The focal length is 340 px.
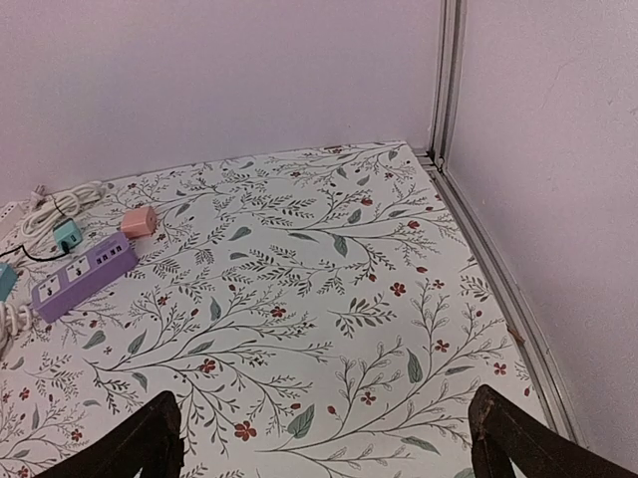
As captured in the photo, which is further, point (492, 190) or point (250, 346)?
point (492, 190)

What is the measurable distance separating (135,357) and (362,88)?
49.2 centimetres

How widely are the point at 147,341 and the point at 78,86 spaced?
442mm

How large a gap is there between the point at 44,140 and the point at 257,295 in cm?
53.4

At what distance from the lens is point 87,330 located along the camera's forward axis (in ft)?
1.070

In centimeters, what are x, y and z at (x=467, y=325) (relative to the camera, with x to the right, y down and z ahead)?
(14.7, 8.9, 31.2)

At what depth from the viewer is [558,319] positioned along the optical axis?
30.3cm

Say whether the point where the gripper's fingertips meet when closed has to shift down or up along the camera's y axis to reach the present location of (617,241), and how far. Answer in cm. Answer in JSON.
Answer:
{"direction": "up", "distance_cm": 4.9}

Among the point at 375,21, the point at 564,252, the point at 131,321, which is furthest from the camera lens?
the point at 375,21

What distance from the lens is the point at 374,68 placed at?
0.485 m

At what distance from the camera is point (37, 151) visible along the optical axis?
0.492 m

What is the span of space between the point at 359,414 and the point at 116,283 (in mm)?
328

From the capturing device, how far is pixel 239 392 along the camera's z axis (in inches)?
10.92

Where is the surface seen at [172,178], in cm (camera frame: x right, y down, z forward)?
(-25.4, -10.0, 54.2)

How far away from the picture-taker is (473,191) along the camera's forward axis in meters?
0.496

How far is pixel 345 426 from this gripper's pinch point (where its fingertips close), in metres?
0.190

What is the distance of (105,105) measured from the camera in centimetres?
46.5

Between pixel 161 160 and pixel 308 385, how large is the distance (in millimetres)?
473

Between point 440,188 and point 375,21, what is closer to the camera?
point 375,21

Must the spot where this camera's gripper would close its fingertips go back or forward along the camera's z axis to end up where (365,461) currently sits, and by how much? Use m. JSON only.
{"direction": "forward", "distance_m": 0.134}

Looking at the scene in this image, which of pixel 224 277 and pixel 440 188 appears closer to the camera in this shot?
pixel 224 277

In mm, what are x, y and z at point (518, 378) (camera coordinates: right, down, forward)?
(185, 133, 261)

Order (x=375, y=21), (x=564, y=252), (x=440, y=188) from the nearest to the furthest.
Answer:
(x=564, y=252), (x=375, y=21), (x=440, y=188)

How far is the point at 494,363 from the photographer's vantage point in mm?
277

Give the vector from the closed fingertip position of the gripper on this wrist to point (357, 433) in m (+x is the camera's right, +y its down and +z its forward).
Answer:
(0.029, 0.109, 0.153)

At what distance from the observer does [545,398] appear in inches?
9.86

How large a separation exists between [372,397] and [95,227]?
1.561 feet
